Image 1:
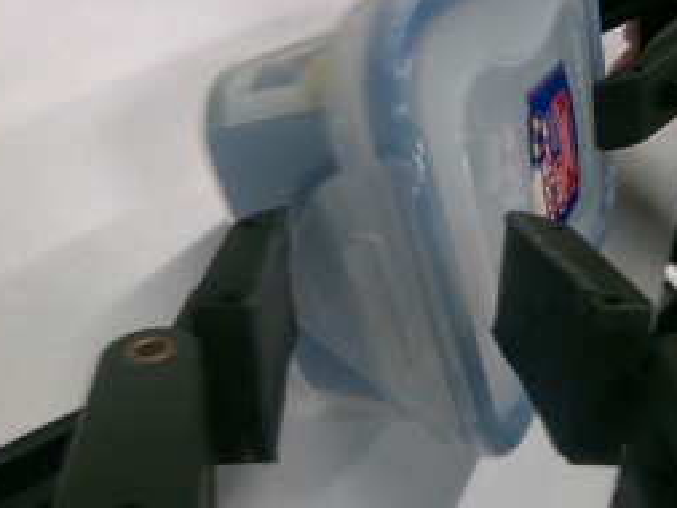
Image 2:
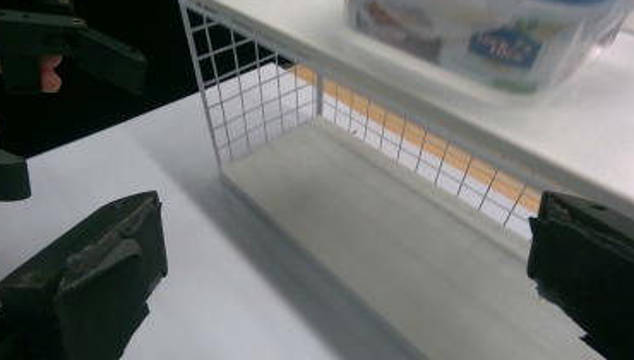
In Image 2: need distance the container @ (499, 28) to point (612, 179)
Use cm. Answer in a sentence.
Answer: The direct distance between the container @ (499, 28) and point (612, 179) works out to 6.8 centimeters.
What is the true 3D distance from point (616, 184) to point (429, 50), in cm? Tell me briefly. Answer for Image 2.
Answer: The distance of point (616, 184) from point (429, 50) is about 9.1 centimeters.
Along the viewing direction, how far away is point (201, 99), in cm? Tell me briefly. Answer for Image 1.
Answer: The picture puts point (201, 99) at a depth of 17.6 centimeters.
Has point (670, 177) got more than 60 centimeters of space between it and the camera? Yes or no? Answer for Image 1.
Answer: no
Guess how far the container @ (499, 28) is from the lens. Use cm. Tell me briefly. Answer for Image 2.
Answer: The depth of the container @ (499, 28) is 14.4 centimeters.
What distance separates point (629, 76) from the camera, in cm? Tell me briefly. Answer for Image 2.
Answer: Point (629, 76) sits 18.1 centimeters from the camera.
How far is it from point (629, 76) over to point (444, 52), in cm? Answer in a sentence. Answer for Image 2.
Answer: The segment joining point (629, 76) and point (444, 52) has a length of 9.6 centimeters.
